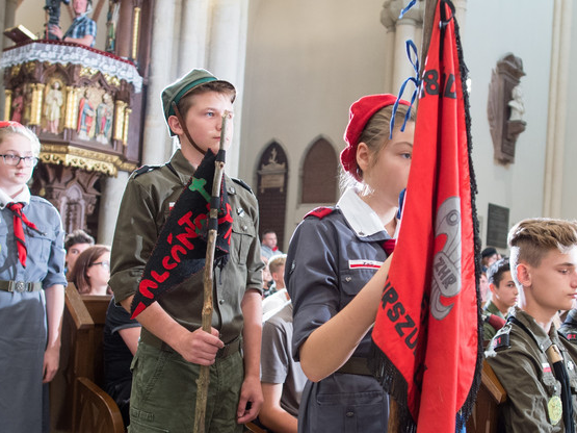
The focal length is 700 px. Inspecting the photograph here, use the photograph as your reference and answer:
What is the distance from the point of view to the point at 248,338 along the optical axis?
1.98 metres

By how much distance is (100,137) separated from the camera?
6.45m

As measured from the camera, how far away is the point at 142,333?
6.36 feet

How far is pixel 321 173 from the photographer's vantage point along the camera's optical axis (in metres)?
12.2

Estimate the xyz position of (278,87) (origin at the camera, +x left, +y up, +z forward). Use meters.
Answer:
(0.17, 2.37, 13.18)

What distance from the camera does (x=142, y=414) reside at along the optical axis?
1.82 m

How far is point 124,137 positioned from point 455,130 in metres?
5.87

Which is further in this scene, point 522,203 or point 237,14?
point 522,203

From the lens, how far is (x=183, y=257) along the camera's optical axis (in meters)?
1.72

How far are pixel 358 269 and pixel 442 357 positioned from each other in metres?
0.32

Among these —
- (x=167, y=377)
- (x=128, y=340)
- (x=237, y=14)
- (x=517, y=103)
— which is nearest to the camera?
(x=167, y=377)

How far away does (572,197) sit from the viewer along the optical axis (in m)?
12.9

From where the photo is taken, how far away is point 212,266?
167cm

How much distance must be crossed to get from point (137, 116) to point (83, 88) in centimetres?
75

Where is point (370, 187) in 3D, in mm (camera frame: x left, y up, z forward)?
(-168, 57, 1417)

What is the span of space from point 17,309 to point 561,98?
38.9 feet

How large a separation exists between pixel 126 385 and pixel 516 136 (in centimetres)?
968

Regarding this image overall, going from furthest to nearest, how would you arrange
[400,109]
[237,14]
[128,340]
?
[237,14], [128,340], [400,109]

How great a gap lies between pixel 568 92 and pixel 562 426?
12515 millimetres

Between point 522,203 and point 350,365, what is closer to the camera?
point 350,365

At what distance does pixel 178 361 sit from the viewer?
183cm

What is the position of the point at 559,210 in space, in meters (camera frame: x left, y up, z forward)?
(-5.06, 0.11, 12.72)

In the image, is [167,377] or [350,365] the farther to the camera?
[167,377]
